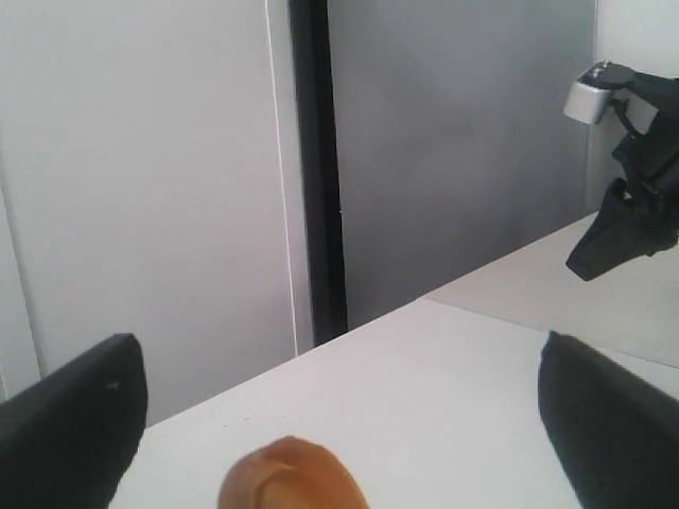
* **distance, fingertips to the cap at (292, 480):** 2.7 centimeters.
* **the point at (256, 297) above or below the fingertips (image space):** Above.
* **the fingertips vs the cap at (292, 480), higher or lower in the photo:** Higher.
